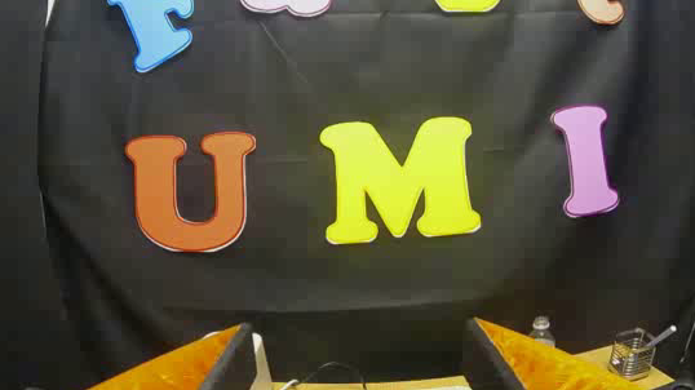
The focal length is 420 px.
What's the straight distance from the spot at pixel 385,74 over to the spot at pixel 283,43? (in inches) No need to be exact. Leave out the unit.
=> 10
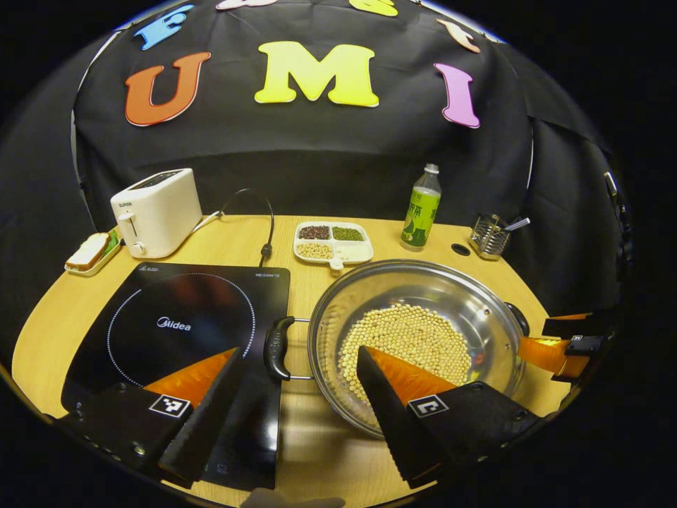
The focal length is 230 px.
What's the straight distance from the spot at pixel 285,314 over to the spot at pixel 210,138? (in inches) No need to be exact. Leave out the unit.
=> 22
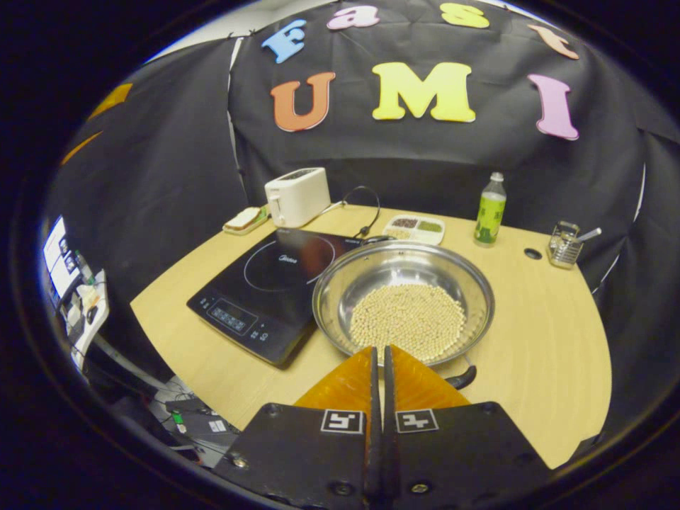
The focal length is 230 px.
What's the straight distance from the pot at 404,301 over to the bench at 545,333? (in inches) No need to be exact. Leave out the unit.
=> 11
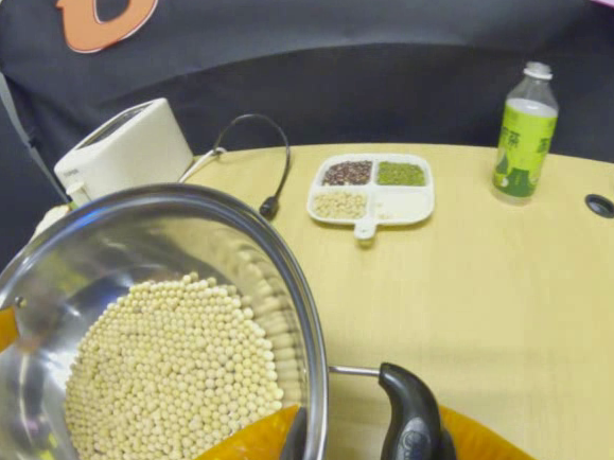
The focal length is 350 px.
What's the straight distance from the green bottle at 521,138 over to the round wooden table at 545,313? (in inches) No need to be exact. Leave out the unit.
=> 9
